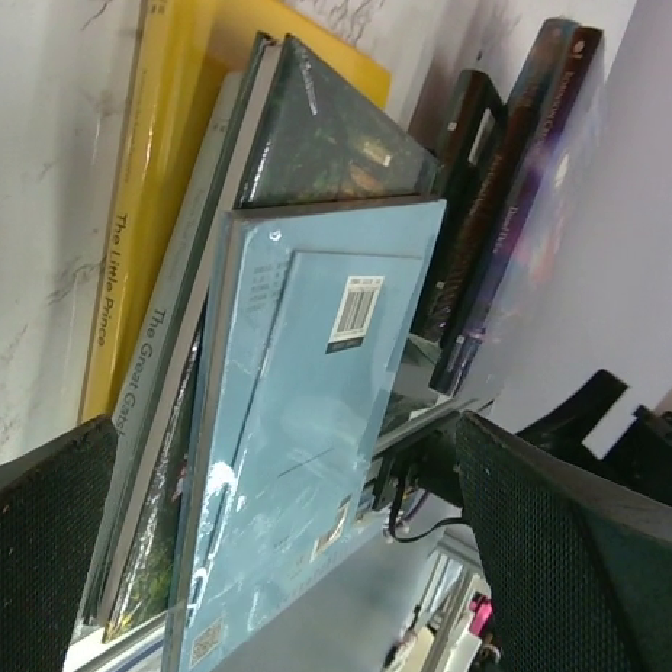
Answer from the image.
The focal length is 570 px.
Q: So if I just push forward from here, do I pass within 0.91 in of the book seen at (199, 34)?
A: no
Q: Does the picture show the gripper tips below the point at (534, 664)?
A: no
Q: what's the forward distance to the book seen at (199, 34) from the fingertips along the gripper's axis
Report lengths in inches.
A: 4.6 in
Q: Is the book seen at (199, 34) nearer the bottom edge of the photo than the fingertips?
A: no
